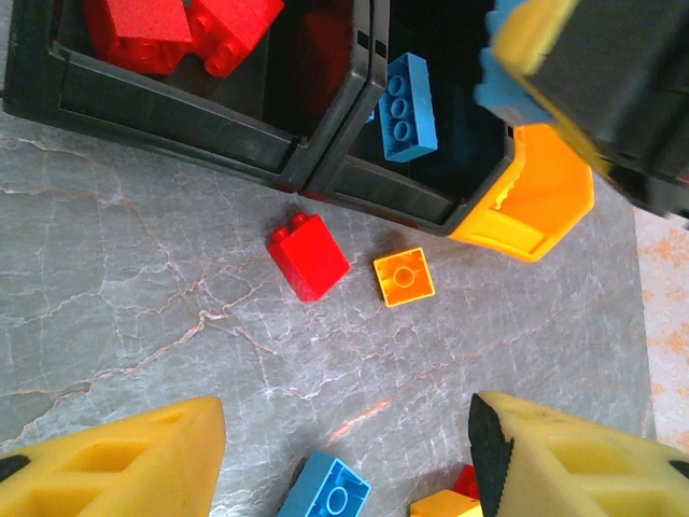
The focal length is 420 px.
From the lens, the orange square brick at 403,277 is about 27.2 centimeters away.
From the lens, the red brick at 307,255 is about 22.9 centimeters away.
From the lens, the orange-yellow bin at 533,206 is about 35.7 centimeters away.
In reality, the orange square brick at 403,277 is 3.2 centimeters wide.
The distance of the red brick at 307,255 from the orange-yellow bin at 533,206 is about 22.6 centimeters.
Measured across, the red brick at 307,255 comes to 3.5 centimeters.
